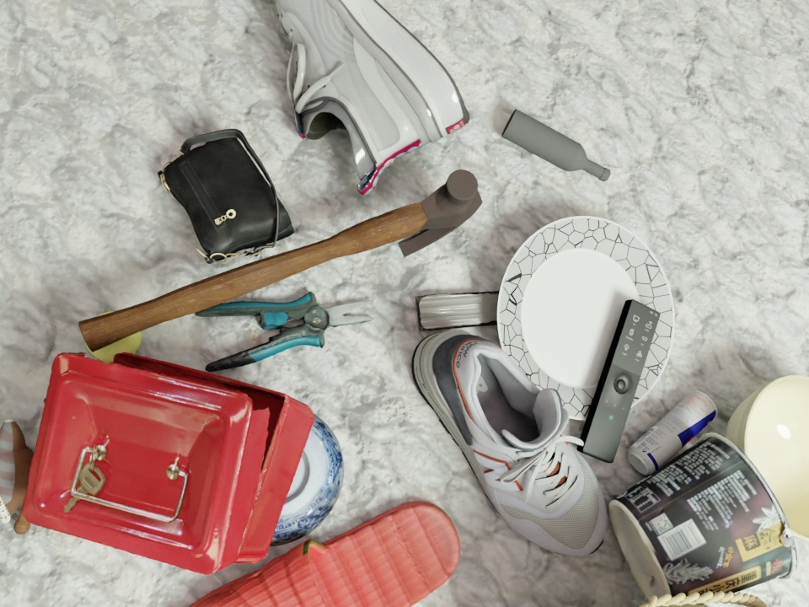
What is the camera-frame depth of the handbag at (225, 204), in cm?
63.5
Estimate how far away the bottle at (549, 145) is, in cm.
75.8
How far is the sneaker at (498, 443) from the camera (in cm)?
63.7
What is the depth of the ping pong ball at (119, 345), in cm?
60.4
